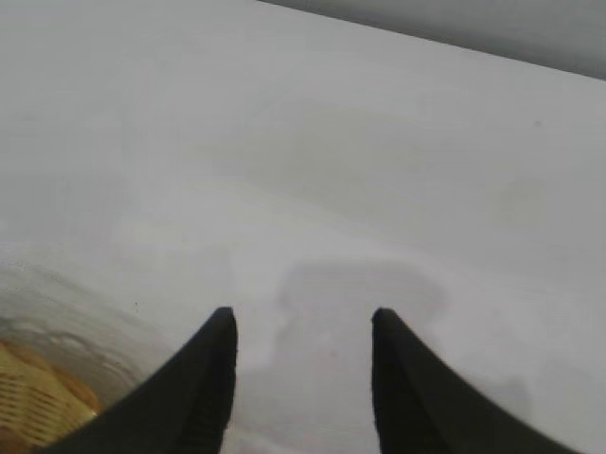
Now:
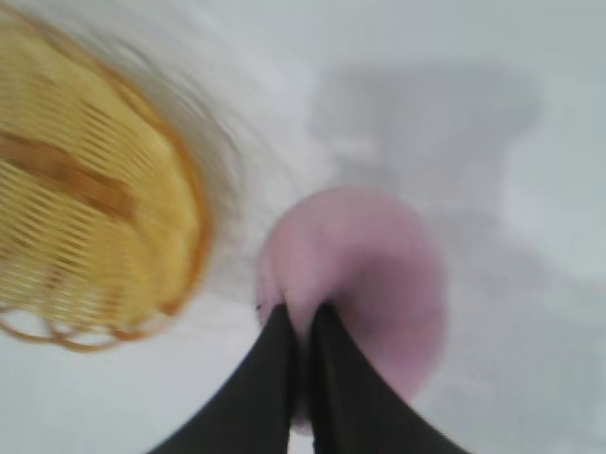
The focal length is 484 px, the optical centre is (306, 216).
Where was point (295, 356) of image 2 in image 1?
on the gripper
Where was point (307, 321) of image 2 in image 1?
on the gripper
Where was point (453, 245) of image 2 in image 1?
hidden
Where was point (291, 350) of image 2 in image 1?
on the gripper
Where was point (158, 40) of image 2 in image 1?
out of view
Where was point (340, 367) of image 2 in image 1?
on the gripper
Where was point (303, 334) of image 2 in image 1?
on the gripper
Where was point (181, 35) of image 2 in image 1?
out of view
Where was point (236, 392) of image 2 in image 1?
on the gripper
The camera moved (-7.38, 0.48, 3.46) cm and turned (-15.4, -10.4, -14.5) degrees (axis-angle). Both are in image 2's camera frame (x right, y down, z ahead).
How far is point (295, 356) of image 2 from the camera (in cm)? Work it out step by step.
Same point in image 1: it moves with the camera, so can't triangulate
Depth ≈ 9.8 cm
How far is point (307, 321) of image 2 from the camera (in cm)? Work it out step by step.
Same point in image 1: it moves with the camera, so can't triangulate
Depth ≈ 11.2 cm
